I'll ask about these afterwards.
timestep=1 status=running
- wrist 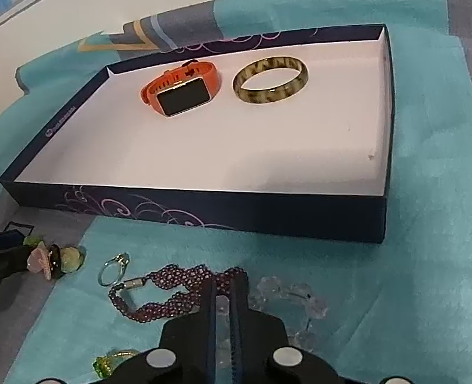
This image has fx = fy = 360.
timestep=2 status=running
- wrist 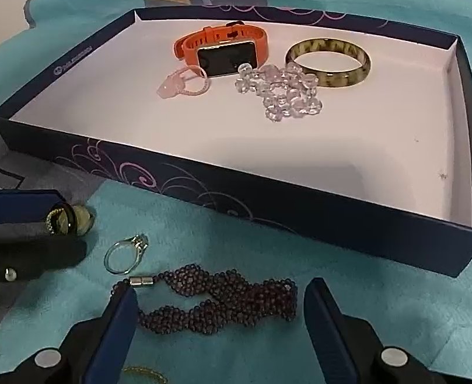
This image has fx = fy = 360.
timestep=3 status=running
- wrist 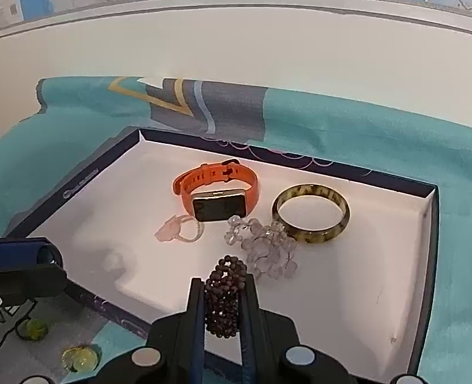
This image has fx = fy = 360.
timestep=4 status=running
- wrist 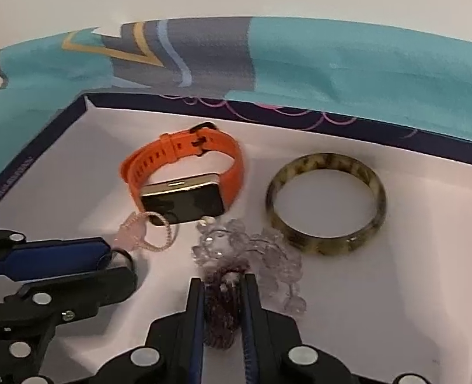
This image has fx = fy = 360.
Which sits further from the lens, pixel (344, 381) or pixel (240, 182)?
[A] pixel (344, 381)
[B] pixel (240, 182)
[B]

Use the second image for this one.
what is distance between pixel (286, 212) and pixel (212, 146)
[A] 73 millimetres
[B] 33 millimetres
[A]

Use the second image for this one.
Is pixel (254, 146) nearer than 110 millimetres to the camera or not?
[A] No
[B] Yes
[A]

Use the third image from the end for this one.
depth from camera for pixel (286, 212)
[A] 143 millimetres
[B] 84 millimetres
[A]

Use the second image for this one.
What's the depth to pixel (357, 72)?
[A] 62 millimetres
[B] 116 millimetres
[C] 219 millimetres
[C]

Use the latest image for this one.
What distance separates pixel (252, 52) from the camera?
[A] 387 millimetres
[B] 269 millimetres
[B]

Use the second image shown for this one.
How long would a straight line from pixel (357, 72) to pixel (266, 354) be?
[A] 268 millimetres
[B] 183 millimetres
[B]

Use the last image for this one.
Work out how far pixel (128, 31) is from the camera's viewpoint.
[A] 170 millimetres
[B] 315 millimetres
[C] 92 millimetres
[B]

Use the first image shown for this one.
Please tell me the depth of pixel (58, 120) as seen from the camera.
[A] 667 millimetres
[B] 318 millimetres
[B]

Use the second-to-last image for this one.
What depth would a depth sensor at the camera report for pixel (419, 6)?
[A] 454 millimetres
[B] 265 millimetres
[B]

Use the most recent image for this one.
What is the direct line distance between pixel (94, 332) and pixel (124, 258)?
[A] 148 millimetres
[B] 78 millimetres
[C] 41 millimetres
[C]

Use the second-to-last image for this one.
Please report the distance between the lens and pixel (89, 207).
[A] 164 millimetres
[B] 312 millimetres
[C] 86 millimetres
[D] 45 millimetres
[B]

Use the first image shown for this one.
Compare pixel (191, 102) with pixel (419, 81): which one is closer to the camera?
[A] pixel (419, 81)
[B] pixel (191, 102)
[A]

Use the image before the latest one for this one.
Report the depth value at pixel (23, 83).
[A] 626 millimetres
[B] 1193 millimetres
[A]

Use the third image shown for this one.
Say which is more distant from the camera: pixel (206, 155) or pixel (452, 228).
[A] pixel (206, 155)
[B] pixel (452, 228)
[A]

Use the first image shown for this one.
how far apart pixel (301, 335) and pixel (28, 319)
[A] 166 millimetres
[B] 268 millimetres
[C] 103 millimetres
[A]

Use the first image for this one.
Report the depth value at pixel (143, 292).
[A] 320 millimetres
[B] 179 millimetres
[B]

